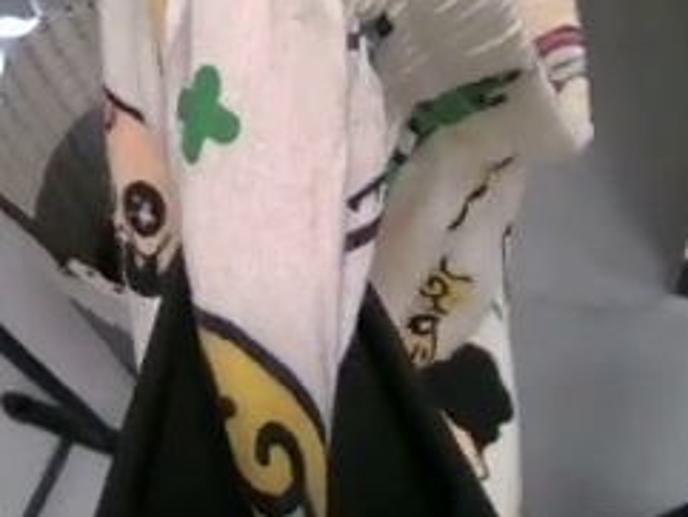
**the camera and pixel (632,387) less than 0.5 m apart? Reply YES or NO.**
NO

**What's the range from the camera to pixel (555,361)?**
1.24 m

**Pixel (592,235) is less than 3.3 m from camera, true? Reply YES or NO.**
YES

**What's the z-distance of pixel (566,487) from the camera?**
1.16 m

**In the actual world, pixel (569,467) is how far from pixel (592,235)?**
0.33 m

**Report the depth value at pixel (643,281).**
1.28 m

